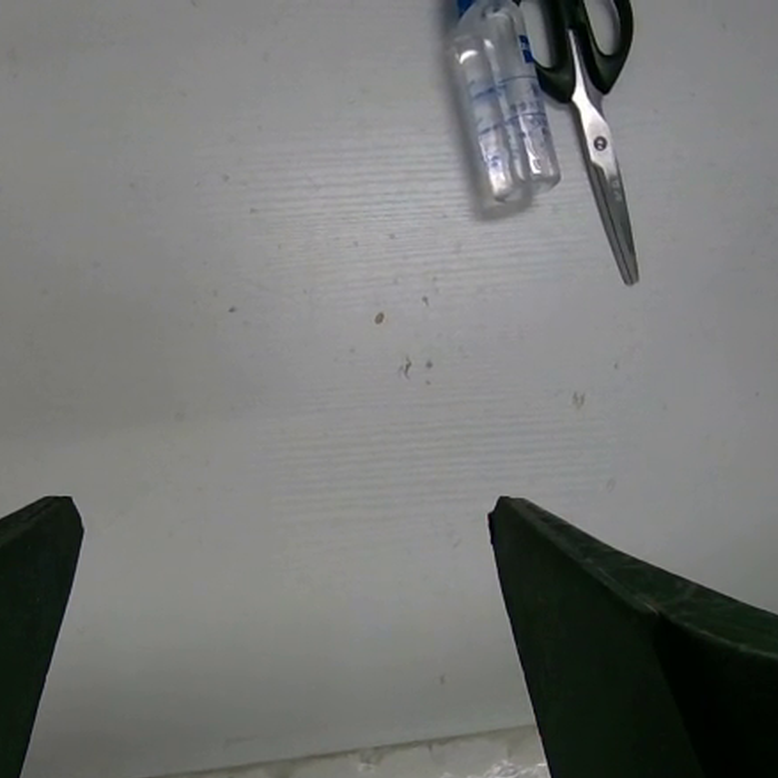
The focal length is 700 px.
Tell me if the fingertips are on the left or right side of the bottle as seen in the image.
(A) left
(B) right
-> A
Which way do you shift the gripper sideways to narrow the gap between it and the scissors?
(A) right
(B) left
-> A
